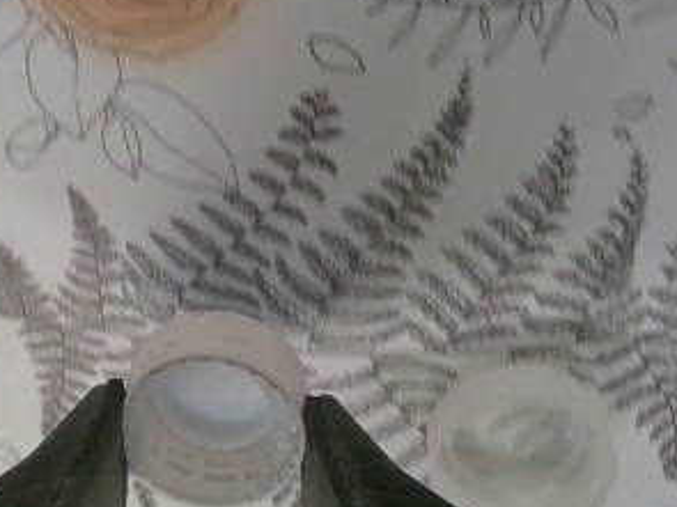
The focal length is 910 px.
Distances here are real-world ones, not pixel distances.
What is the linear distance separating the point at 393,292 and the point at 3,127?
0.239 feet

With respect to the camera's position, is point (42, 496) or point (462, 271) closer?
point (42, 496)

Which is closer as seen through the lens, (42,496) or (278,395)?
(42,496)

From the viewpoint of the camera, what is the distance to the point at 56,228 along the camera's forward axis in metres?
0.15

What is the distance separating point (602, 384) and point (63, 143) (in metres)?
0.10

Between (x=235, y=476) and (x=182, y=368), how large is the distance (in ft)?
0.07

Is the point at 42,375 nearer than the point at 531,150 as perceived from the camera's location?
No

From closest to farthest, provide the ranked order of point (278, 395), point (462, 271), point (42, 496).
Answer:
point (42, 496), point (278, 395), point (462, 271)

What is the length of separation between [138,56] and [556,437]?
104 millimetres

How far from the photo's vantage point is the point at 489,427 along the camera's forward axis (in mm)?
174

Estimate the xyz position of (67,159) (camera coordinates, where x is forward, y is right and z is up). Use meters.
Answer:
(0.149, -0.046, 0.016)

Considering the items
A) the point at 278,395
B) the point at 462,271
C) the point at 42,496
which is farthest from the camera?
the point at 462,271

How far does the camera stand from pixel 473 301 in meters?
0.16

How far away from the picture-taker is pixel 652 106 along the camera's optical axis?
146 mm

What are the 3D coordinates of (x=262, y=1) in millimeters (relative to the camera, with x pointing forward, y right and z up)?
(138, -12, 38)

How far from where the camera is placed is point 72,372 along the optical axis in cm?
17.0

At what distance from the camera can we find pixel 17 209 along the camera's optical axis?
0.504 ft

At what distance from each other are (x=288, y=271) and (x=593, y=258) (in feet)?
0.17

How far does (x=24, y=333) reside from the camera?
16.6cm

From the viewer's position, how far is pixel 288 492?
0.18m

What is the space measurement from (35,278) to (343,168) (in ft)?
0.20

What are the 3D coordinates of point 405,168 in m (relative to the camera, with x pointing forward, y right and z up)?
(0.150, 0.010, 0.014)

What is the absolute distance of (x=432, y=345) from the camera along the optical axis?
0.17 m
